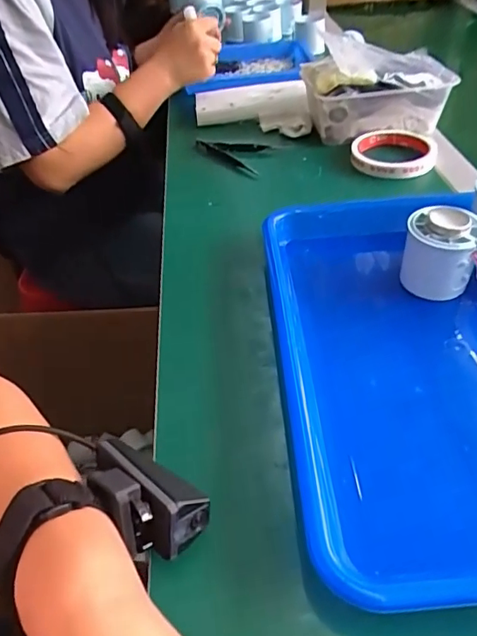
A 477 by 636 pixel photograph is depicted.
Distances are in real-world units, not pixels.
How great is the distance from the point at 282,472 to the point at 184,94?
2.020 feet

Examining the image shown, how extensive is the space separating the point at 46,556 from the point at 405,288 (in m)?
0.315

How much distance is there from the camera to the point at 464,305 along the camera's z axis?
39.3cm

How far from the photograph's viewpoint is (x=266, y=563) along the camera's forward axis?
26.0 cm

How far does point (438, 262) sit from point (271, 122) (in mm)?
365

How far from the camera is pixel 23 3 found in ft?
1.905

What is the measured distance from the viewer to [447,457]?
28.7cm

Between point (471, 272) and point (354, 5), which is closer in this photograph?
point (471, 272)

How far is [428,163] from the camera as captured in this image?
0.542 metres

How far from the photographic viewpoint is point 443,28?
110.3 centimetres

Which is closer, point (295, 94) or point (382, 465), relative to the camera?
point (382, 465)

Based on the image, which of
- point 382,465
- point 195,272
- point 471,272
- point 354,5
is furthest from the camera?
point 354,5

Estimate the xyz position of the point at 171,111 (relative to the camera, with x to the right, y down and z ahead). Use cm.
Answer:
(-9.2, -28.5, 69.2)

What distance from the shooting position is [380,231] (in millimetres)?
452

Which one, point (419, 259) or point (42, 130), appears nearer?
point (419, 259)

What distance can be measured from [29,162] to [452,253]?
52.9 cm

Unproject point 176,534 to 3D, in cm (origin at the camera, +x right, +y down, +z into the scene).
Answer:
(-3.0, 10.6, 24.4)

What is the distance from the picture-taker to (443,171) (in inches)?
22.03

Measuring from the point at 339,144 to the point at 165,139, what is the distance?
247 millimetres

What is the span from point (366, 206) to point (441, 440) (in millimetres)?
231

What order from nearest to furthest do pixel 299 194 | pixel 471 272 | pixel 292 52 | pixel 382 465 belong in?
pixel 382 465
pixel 471 272
pixel 299 194
pixel 292 52

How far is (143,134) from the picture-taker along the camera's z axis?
67.5 centimetres

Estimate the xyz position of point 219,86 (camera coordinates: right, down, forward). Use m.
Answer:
(-0.027, -0.331, 0.716)
